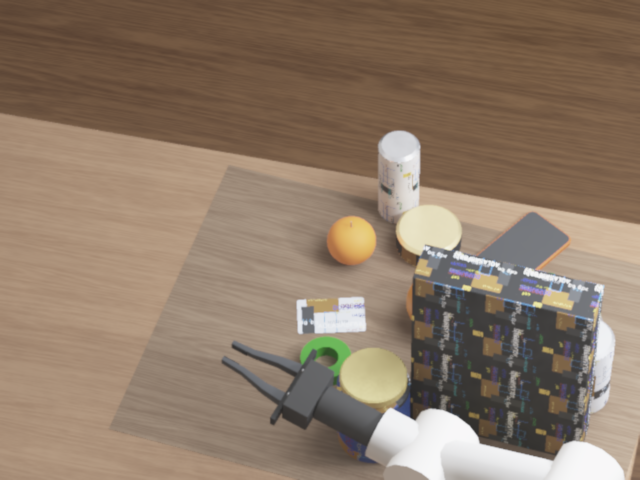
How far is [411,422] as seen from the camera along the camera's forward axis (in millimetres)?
3097

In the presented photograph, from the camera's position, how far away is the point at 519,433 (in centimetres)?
330.7

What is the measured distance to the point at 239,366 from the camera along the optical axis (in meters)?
3.136

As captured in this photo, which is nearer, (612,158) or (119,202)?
(119,202)

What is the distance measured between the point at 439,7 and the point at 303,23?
24.5cm

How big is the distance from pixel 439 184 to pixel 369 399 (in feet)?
4.514

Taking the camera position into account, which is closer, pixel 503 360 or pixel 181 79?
pixel 503 360

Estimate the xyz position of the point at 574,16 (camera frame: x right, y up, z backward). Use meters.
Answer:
(0.452, 0.397, -4.791)

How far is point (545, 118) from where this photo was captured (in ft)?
15.233

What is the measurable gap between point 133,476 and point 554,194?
142.3 cm

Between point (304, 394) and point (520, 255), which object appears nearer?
point (304, 394)

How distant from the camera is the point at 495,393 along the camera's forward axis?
3257 mm

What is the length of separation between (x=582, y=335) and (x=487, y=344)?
12.7 cm

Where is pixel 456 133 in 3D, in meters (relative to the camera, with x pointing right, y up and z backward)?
(0.234, 0.182, -4.625)

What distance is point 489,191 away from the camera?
4544 millimetres

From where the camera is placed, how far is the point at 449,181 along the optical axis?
4.559 metres

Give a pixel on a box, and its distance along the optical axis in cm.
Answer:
(504,348), 318.1 cm

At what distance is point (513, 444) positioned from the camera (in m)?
3.329
